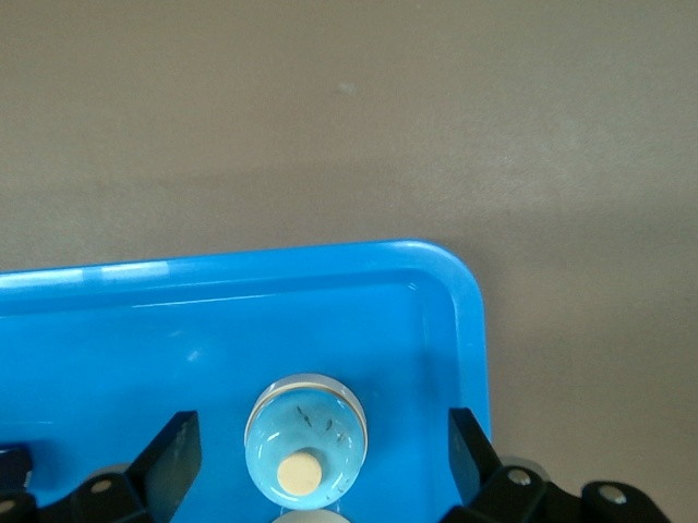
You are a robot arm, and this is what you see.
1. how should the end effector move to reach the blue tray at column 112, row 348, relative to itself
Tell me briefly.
That's 0.116m to the left, 0.007m up and 0.063m forward.
